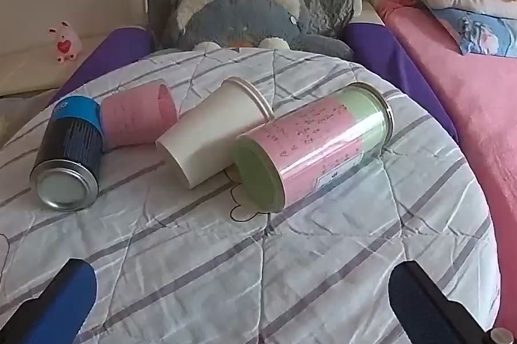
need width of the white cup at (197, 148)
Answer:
5.2 cm
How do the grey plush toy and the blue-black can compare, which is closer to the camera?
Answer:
the blue-black can
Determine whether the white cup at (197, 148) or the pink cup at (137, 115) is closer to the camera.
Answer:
the white cup
